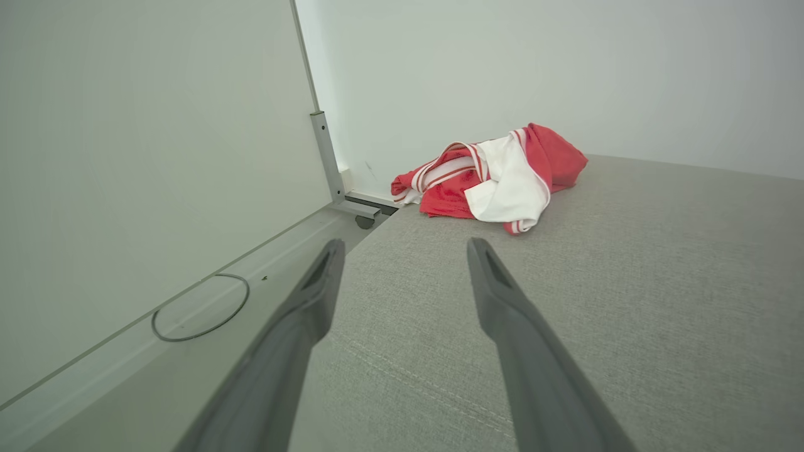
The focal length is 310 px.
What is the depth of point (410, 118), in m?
0.867
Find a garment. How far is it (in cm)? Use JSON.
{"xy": [490, 181], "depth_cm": 35.8}
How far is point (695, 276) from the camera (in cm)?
25.0
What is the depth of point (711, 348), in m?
0.204
